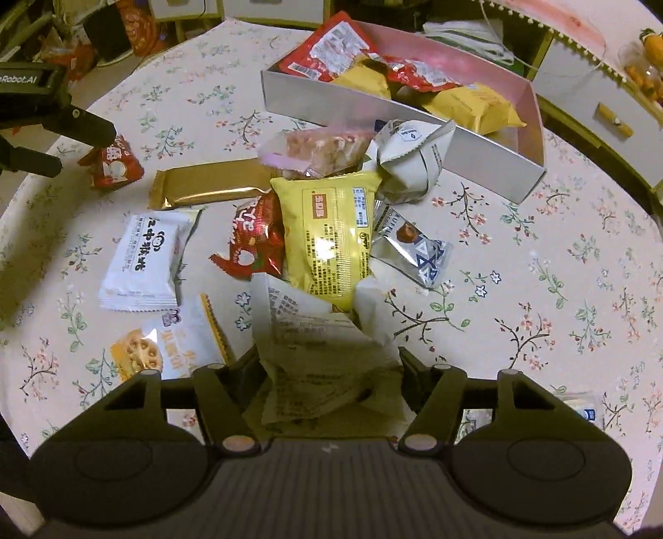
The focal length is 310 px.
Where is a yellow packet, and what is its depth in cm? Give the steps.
Position in the image: (332, 241)
Edges: (284, 248), (372, 234)
Apparent span = √((372 − 284)² + (248 − 234)²) = 89 px
True span ≈ 4.7 cm
Depth = focal length × true span / apparent span = 310 × 4.7 / 89 = 16.4 cm
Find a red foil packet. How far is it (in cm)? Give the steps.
Position in the image: (253, 241)
Edges: (243, 204), (249, 278)
Apparent span = √((249 − 243)² + (278 − 204)²) = 74 px
True span ≈ 4.3 cm
Depth = focal length × true span / apparent span = 310 × 4.3 / 74 = 18.0 cm
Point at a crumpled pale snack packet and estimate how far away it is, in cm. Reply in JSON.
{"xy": [319, 353], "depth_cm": 12.0}
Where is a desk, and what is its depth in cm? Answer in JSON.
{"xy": [560, 257], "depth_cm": 20.1}
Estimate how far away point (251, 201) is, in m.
0.172
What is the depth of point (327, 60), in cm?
25.1
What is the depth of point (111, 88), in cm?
81.8
